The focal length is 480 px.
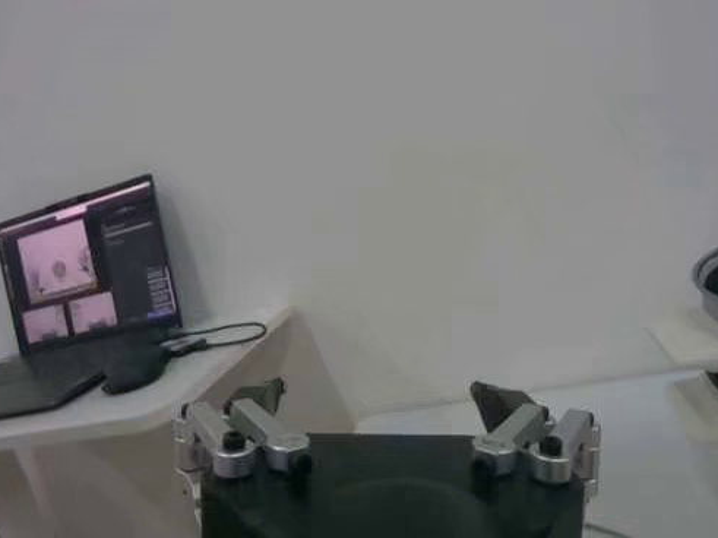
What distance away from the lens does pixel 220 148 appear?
744mm

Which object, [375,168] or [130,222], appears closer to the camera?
[375,168]

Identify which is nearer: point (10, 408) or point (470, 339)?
point (10, 408)

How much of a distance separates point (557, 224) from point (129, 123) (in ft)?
2.211

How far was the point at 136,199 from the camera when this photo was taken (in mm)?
774

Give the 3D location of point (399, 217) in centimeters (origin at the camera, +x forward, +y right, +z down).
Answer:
(69.7, 5.9, -7.5)

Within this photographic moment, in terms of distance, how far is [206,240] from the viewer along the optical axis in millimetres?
782

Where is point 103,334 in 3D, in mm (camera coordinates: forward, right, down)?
(810, -433, 110)

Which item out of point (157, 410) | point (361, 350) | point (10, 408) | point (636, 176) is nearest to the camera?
point (157, 410)

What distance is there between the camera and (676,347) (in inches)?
12.88

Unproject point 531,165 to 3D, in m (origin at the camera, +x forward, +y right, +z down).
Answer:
(0.640, 0.230, -0.137)

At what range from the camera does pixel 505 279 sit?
678 mm

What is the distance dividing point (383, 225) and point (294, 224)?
13.9 cm

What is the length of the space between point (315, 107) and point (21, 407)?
0.530 metres

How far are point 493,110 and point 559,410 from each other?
0.406m

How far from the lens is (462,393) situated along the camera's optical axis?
28.60 inches

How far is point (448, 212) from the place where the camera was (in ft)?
2.229

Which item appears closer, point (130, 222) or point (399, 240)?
point (399, 240)

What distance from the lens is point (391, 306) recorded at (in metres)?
0.728

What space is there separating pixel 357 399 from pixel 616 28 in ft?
2.052

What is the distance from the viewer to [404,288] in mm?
718

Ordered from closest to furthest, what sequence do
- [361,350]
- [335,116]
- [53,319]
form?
[335,116] < [361,350] < [53,319]

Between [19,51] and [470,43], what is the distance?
0.732 meters
